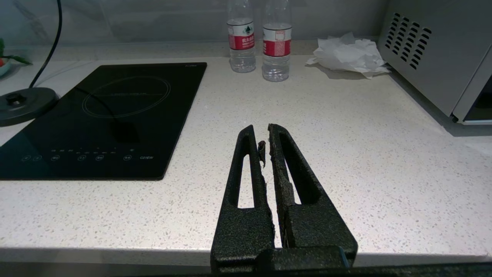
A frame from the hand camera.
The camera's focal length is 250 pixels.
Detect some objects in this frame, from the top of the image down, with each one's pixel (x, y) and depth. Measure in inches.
- clear plastic water bottle: [240, 24]; 21.8 in
- clear plastic water bottle: [277, 26]; 20.1 in
- gray microwave oven: [442, 48]; 16.4 in
- crumpled white tissue: [346, 53]; 23.5 in
- black induction cooktop: [125, 122]; 18.2 in

